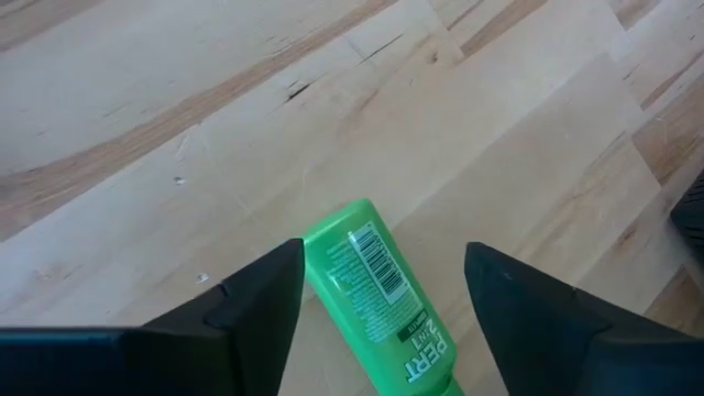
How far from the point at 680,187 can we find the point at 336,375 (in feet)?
0.791

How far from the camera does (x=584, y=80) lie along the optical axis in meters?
0.208

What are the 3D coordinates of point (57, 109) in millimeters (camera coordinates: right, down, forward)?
(-112, -34, 133)

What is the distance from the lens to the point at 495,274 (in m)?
0.087

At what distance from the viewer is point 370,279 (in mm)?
135

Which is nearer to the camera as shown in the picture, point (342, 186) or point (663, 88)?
point (342, 186)

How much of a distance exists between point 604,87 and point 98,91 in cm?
26.2

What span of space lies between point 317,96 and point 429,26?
0.072 m

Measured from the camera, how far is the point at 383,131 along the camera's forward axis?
0.555ft

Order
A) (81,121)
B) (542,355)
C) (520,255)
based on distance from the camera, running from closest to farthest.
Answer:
(542,355) < (81,121) < (520,255)

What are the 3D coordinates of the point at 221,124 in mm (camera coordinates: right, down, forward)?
(-56, -32, 149)

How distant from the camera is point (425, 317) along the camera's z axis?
142 mm

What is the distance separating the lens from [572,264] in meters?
0.194

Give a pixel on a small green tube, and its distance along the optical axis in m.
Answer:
[380, 297], 0.136 m

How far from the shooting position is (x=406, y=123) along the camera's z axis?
17.3cm

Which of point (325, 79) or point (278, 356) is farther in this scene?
point (325, 79)

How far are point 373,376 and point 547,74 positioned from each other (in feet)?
0.605

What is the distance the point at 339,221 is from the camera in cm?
13.5
